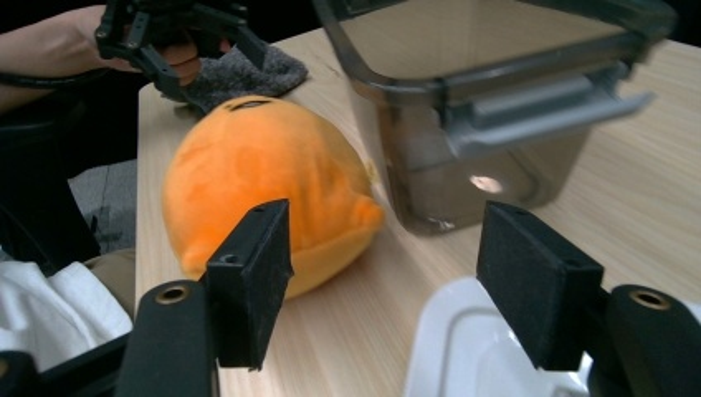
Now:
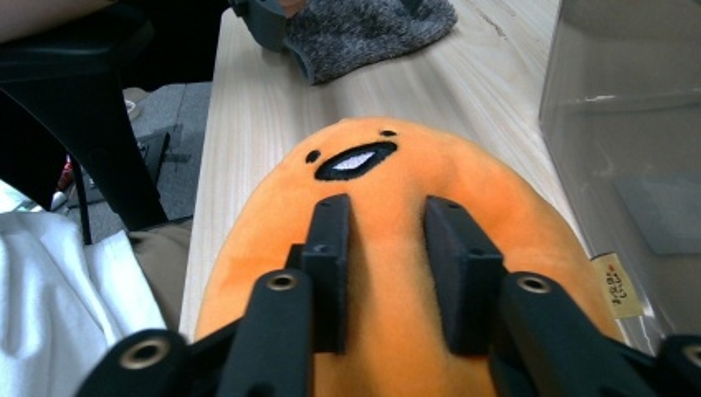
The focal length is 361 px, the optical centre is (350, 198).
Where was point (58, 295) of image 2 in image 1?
[31, 300]
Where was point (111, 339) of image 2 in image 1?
[81, 325]
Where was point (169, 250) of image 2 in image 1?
[118, 261]
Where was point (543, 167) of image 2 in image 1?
[357, 143]
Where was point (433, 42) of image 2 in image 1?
[295, 86]
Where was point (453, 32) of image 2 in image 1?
[308, 79]
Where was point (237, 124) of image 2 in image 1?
[161, 158]
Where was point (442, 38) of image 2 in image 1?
[300, 84]
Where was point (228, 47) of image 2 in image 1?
[147, 112]
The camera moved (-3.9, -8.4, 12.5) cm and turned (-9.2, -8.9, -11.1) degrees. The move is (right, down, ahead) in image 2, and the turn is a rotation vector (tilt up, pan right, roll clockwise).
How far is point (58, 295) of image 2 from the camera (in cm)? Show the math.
Match in image 1: (31, 300)
Lens distortion: small
Without the rotation = (31, 300) rotated by (9.2, 8.9, 11.1) degrees = (117, 182)
Disparity in y = 182 - 295 = -113 px
Pixels from centre = 182 - 198 = -16 px
Depth = (focal length * move down - pixels from centre * move ahead) / disparity = (361 * (-8.4) - (-16) * 12.5) / (-113) = (-3032.4 - (-200)) / (-113) = -2832.4 / (-113) = 25.1 cm
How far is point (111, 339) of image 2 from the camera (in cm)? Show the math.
Match in image 1: (81, 325)
Lens distortion: small
Without the rotation = (81, 325) rotated by (9.2, 8.9, 11.1) degrees = (155, 213)
Disparity in y = 213 - 339 = -126 px
Pixels from centre = 213 - 198 = 15 px
Depth = (focal length * move down - pixels from centre * move ahead) / disparity = (361 * (-8.4) - 15 * 12.5) / (-126) = (-3032.4 - 187.5) / (-126) = -3219.9 / (-126) = 25.6 cm
